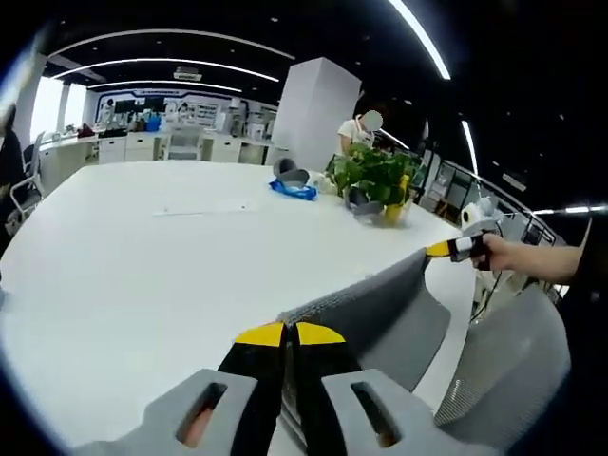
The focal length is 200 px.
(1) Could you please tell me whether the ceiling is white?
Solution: No, it's dark.
(2) How far back from the lens is the potted plant at (380, 180)?
Solution: Roughly 69.0cm
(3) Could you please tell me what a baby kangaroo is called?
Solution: A joey.
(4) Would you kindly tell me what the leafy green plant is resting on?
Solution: The leafy green plant is on the white table.
(5) Distance from camera to the white table at (142, 256): does it exceed 50cm?
Solution: No
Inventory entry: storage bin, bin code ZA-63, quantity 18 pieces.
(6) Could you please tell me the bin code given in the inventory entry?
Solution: The bin code is ZA-63.
(7) What is the distance between the grey towel at (374, 318) and point (333, 181), measured point to point?
Solution: Roughly 67.6cm
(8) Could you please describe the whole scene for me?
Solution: A gripper with yellow tips holds one end of a grey cloth at a large white table, while a hand on the right holds a similar tool gripping the cloth as well. A leafy green plant and a few small items sit on the table. Behind it is a bright room with white cabinets, a dark ceiling and long strip lights.
